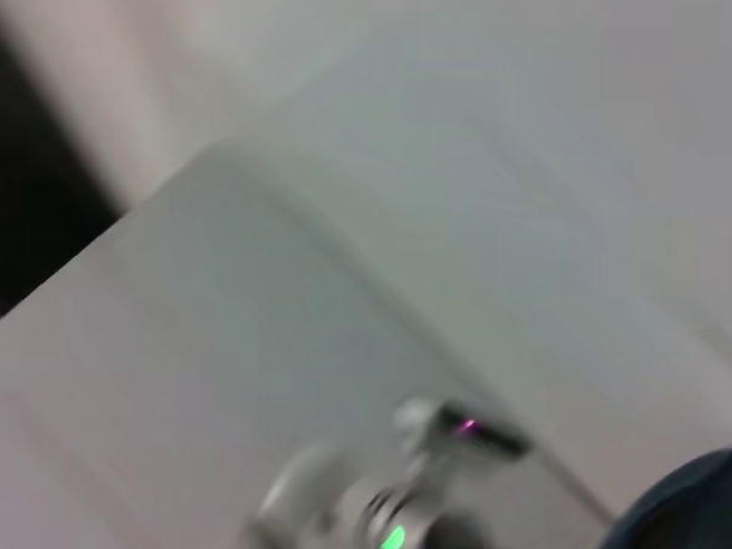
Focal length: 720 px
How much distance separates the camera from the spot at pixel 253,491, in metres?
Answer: ~1.456 metres
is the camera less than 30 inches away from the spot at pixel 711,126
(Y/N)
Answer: Y
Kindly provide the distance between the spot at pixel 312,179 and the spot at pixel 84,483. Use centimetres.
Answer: ~78.4 centimetres
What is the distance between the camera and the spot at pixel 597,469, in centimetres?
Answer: ~124.8 centimetres
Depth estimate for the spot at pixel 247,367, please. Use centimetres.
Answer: ~150.5 centimetres
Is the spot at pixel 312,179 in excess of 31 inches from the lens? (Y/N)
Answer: Y
